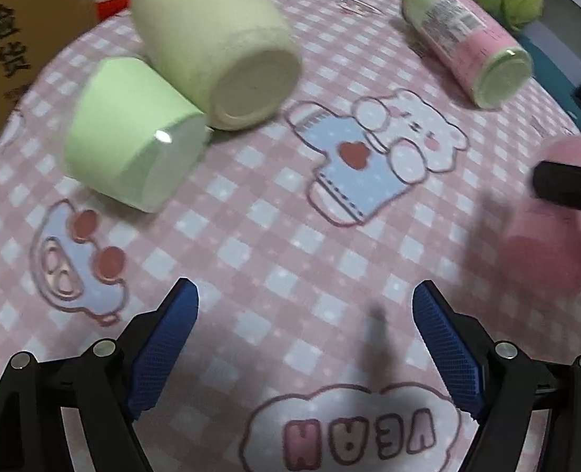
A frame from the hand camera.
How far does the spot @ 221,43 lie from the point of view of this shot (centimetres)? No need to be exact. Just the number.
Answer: 12
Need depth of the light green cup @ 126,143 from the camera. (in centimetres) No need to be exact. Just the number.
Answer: 10
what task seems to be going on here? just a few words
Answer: picking up or arranging cups
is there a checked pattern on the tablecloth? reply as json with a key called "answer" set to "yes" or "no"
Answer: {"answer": "yes"}
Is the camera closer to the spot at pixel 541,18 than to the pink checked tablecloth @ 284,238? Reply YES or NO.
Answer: NO.
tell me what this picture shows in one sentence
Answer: a black two-fingered gripper is over a pink and white checked tablecloth with cartoon animals and flowers on it, with pale green and pink cup-like objects around the edges.
